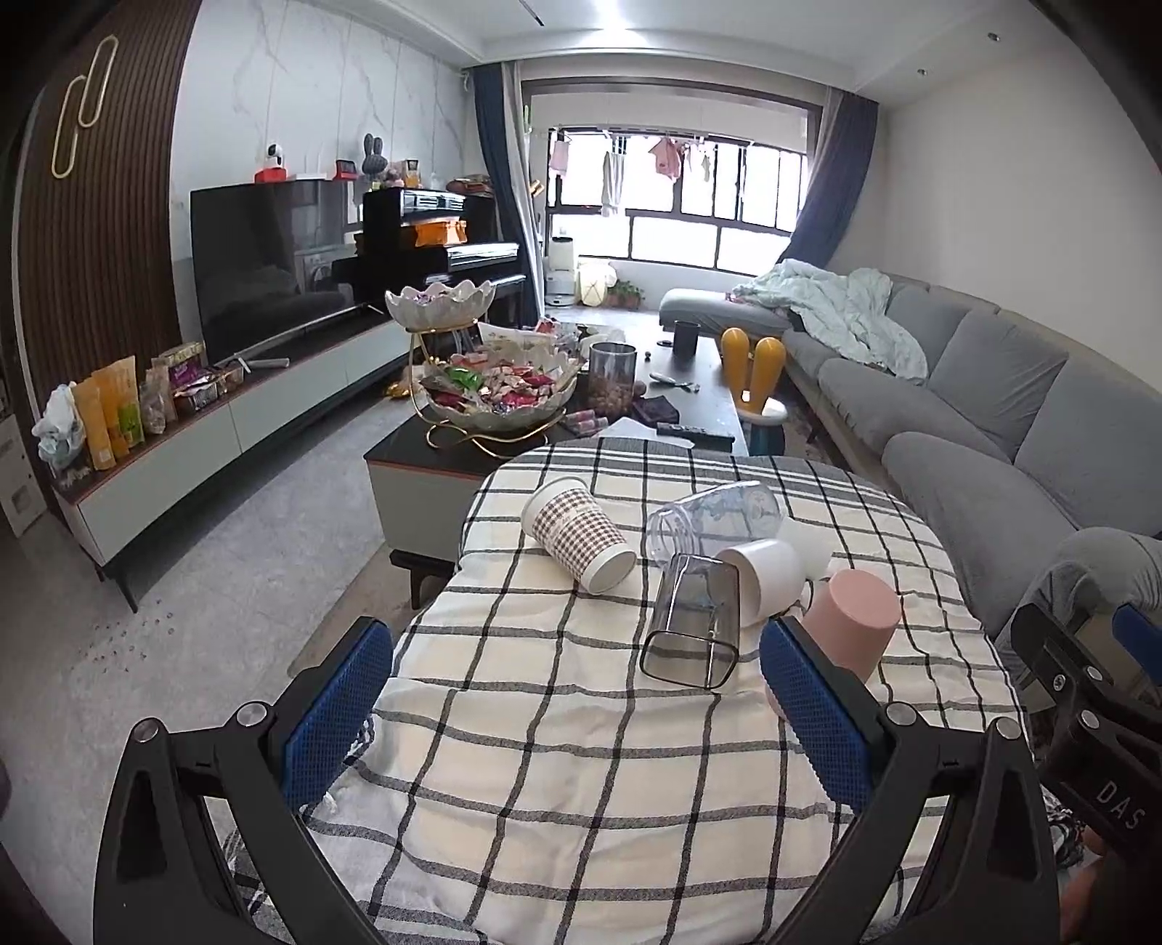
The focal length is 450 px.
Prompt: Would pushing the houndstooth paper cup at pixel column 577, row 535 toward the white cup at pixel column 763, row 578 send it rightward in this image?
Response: yes

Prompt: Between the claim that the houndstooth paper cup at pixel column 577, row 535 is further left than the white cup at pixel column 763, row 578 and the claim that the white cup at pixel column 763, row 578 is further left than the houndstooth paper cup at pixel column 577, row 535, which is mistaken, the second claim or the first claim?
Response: the second claim

